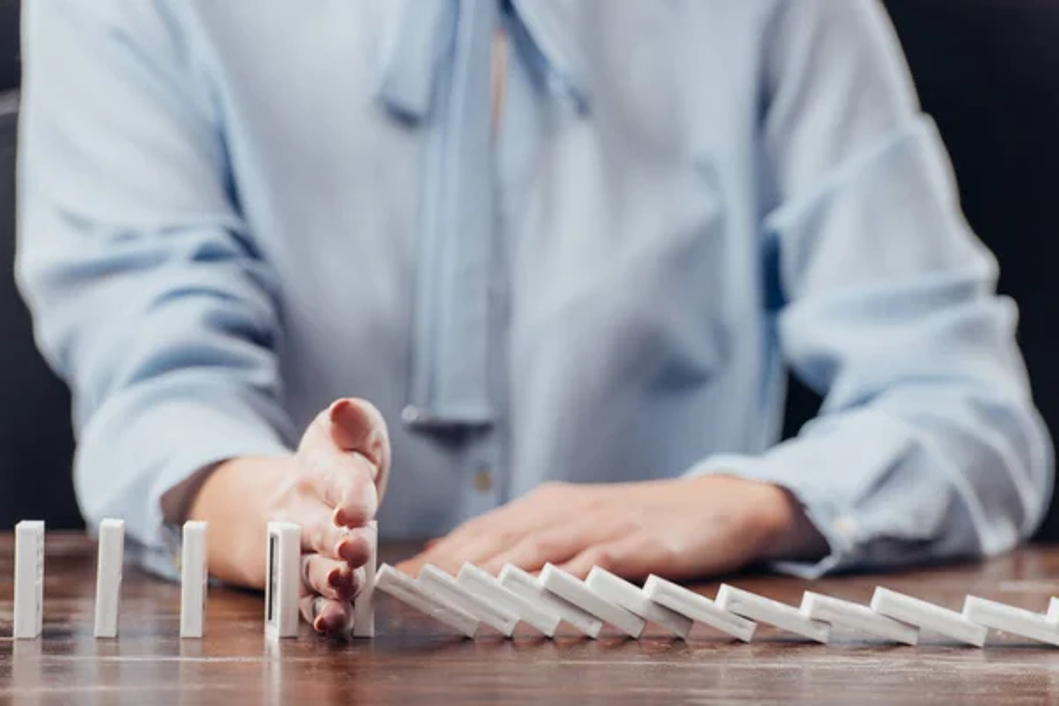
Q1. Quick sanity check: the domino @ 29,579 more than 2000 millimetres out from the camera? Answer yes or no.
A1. no

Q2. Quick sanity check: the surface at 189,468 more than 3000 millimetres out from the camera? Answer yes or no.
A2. no

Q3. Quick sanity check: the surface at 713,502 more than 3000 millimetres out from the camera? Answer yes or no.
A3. no

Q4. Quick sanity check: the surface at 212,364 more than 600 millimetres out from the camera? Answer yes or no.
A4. yes

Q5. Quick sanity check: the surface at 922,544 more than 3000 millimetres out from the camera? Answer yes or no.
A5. no

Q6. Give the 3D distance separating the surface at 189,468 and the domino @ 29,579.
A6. I get 26.7 centimetres.

